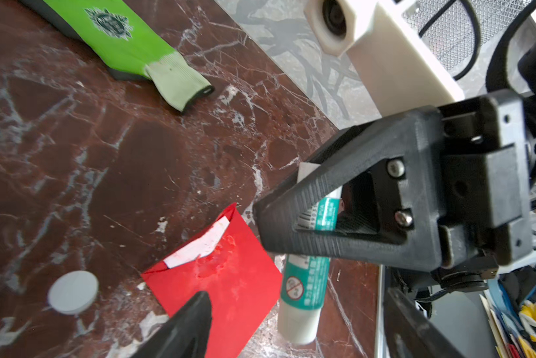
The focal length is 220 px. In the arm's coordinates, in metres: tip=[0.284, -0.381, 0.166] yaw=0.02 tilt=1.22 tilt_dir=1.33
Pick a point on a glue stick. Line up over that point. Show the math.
Glue stick: pixel (302, 287)
Going straight down, the gripper lands at: (283, 305)
Offset right in the picture ≈ 0.005 m
Offset up in the picture ≈ 0.006 m
Picture right, in the arm's axes = (cos(yaw), sin(yaw)) = (cos(0.02), sin(0.02)) = (1.000, 0.020)
Picture up, in the arm's axes = (-sin(yaw), cos(yaw)) = (-0.020, 1.000)
Move = offset right × picture right + offset up × picture up = 0.005 × (1.000, 0.020) + 0.006 × (-0.020, 1.000) = (0.005, 0.006) m
New position = tip + move = (0.284, -0.381) + (0.005, 0.006) = (0.289, -0.375) m
Length of the move = √(0.005² + 0.006²) = 0.008 m
Lined up already (within 0.02 m)? 0.008 < 0.02, so yes
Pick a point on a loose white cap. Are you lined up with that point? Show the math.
Loose white cap: pixel (73, 292)
Going straight down, the gripper lands at: (283, 305)
Offset right in the picture ≈ -0.092 m
Offset up in the picture ≈ 0.016 m
Picture right, in the arm's axes = (cos(yaw), sin(yaw)) = (cos(0.02), sin(0.02)) = (1.000, 0.020)
Picture up, in the arm's axes = (-sin(yaw), cos(yaw)) = (-0.020, 1.000)
Move = offset right × picture right + offset up × picture up = -0.092 × (1.000, 0.020) + 0.016 × (-0.020, 1.000) = (-0.092, 0.014) m
New position = tip + move = (0.284, -0.381) + (-0.092, 0.014) = (0.192, -0.367) m
Length of the move = √((-0.092)² + 0.014²) = 0.093 m
Lined up (within 0.02 m)? 0.093 ≥ 0.02, so no
